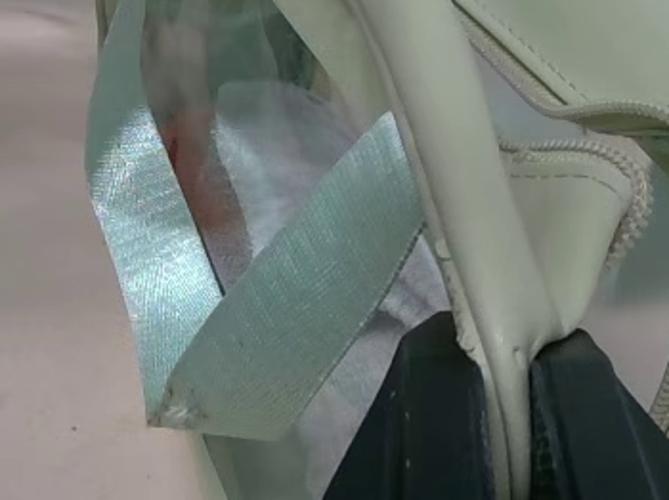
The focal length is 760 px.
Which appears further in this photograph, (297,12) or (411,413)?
(297,12)

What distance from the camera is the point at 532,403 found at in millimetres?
72

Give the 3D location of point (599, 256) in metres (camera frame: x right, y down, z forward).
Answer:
(0.030, 0.001, 0.084)

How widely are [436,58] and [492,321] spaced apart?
0.035 m

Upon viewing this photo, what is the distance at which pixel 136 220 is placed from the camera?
0.184m

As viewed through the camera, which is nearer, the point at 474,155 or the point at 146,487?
the point at 474,155

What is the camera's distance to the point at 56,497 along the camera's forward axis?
0.669ft

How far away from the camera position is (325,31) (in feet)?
0.384

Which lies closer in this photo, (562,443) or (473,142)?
(562,443)

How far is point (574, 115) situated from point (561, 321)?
0.036m

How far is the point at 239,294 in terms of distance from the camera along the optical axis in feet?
0.363

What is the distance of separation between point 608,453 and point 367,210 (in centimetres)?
4.4

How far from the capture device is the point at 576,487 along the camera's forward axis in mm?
62

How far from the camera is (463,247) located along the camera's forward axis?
3.20 inches

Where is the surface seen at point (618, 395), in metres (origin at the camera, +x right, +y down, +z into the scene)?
(0.027, 0.014, 0.069)

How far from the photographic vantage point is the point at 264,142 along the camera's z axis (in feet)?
0.666

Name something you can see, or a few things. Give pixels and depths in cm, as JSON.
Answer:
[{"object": "strap handles", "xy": [262, 277], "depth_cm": 10.8}]
